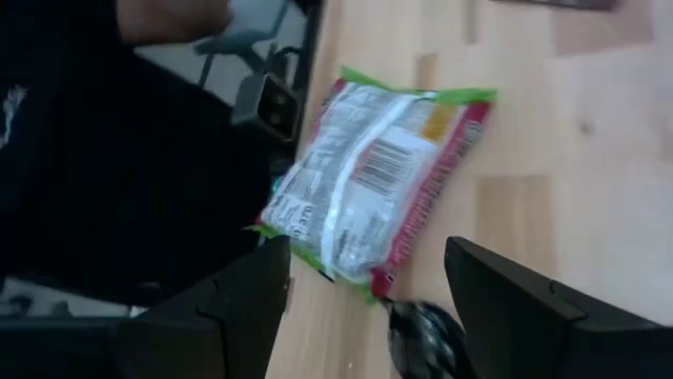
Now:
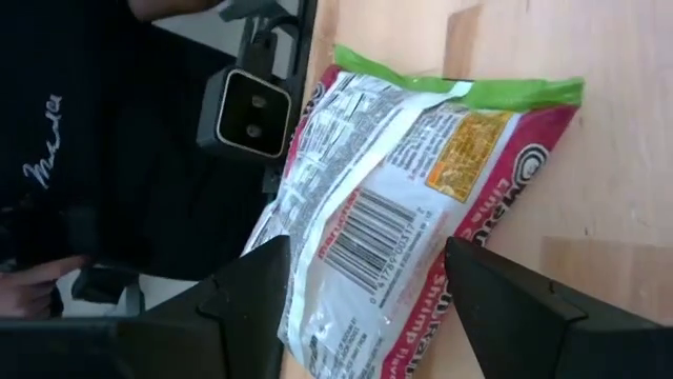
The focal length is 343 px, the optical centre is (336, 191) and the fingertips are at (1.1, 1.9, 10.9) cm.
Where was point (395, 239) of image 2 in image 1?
[401, 165]
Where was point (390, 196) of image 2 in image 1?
[396, 142]
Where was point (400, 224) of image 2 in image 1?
[403, 157]
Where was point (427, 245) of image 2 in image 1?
[420, 169]
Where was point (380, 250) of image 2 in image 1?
[390, 171]
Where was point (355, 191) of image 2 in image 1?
[374, 141]
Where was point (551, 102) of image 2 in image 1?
[481, 100]
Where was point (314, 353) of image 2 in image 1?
[344, 241]
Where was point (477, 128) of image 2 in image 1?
[443, 110]
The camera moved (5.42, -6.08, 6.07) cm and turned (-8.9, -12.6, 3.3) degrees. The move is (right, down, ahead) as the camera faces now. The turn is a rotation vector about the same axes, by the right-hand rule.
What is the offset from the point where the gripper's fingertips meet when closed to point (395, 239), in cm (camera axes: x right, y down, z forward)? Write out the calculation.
Match in image 1: (401, 165)
Lens distortion: small
Without the rotation = (401, 165) rotated by (8.9, 12.6, -3.3) degrees = (484, 100)
Shift in y = 100 - 239 = -139 px
Pixels from centre = 100 - 191 = -91 px
Depth = (focal length * move down - pixels from centre * move ahead) / shift = (343 * (-6.08) - (-91) * 6.07) / (-139) = (-2085.44 - (-552.37)) / (-139) = -1533.07 / (-139) = 11.0 cm
Right of the camera = (x - centre x) * depth / focal length = (395 - 336) * 11.0 / 343 = 1.9 cm
Down from the camera = (y - centre y) * depth / focal length = (239 - 191) * 11.0 / 343 = 1.5 cm
From the fingertips = (right, down, depth) - fingertips = (1.9, 1.5, 11.0) - (1.1, 1.9, 10.9) = (0.8, -0.4, 0.1) cm
If I closed now, would that point be between the fingertips? yes
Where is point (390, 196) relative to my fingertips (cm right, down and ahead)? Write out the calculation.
Match in image 1: (396, 142)
Lens distortion: small
Without the rotation = (396, 142) rotated by (8.9, 12.6, -3.3) degrees = (477, 74)
Shift in y = 74 - 196 = -122 px
Pixels from centre = 74 - 191 = -117 px
Depth = (focal length * move down - pixels from centre * move ahead) / shift = (343 * (-6.08) - (-117) * 6.07) / (-122) = (-2085.44 - (-710.19)) / (-122) = -1375.25 / (-122) = 11.3 cm
Right of the camera = (x - centre x) * depth / focal length = (390 - 336) * 11.3 / 343 = 1.8 cm
Down from the camera = (y - centre y) * depth / focal length = (196 - 191) * 11.3 / 343 = 0.2 cm
From the fingertips = (right, down, depth) - fingertips = (1.8, 0.2, 11.3) - (1.1, 1.9, 10.9) = (0.7, -1.7, 0.4) cm
If I closed now, would that point be between the fingertips? maybe
